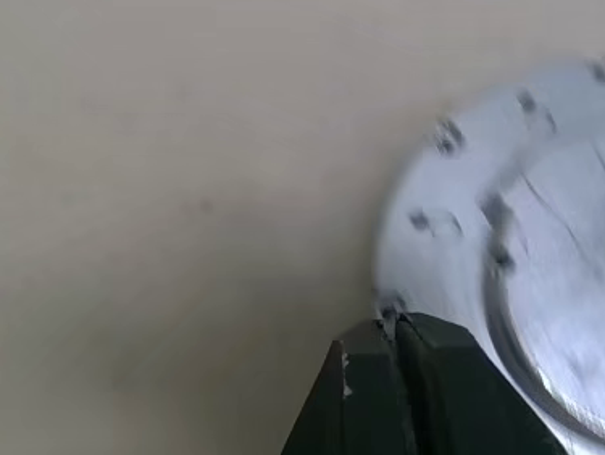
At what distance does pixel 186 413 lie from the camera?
4.34 inches

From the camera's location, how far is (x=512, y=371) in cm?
11.1

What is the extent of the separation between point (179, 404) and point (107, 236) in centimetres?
3.7

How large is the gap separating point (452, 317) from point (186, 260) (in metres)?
0.053

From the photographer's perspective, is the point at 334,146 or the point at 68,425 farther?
the point at 334,146

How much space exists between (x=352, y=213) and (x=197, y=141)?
0.038 meters

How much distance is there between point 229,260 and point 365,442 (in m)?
0.069

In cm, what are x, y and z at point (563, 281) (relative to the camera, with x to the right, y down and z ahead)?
(4.9, 1.0, 11.7)

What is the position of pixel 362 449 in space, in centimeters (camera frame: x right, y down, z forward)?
(0.6, 2.3, 6.4)

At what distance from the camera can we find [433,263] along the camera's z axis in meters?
0.121

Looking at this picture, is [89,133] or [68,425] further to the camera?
[89,133]

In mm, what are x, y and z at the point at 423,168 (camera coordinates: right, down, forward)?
(25, -12, 130)

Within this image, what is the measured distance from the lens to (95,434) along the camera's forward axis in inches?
4.15

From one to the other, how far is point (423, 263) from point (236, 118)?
0.057 meters

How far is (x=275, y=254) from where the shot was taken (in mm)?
131

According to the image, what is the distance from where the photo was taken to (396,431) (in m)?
0.066

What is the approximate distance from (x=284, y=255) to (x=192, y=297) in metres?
0.021

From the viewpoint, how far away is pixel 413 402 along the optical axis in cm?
7.2

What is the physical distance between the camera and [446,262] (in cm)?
12.1

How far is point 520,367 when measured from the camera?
0.111 meters
